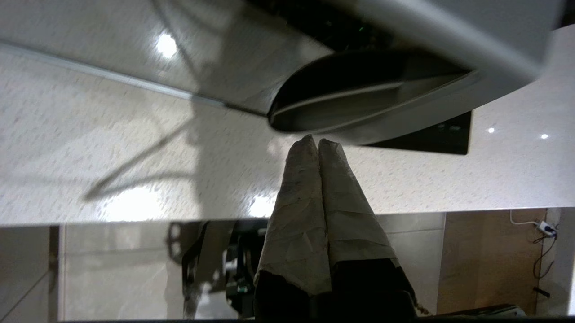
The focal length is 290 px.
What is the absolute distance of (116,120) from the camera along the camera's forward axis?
0.314 metres

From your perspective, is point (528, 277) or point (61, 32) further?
point (528, 277)

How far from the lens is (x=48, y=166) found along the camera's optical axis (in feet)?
0.968

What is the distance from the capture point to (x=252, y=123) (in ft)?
1.206

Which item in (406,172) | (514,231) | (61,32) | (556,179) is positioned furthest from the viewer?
(514,231)

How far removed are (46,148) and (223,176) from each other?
0.180 metres

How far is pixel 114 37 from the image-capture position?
30.7 cm

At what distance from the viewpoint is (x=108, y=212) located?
318 mm

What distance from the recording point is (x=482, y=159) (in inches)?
20.58

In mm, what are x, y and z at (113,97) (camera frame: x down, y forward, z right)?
(-75, 312, -187)

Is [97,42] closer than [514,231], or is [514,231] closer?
[97,42]

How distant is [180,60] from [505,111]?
56.9 cm

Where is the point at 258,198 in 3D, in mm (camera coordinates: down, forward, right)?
(41, 378, -37)

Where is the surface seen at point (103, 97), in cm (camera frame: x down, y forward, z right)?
(-7.4, 30.9, -19.5)

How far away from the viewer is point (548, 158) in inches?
23.71

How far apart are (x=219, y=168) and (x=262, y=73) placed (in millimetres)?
130

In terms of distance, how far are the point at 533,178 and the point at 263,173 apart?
573 millimetres

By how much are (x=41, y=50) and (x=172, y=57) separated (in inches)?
4.76

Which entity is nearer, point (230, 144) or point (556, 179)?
point (230, 144)

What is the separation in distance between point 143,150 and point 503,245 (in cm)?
205.1

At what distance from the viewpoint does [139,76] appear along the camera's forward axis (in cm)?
31.9

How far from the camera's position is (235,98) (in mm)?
357

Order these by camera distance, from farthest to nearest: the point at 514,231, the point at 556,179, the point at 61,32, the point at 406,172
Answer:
the point at 514,231 > the point at 556,179 > the point at 406,172 > the point at 61,32
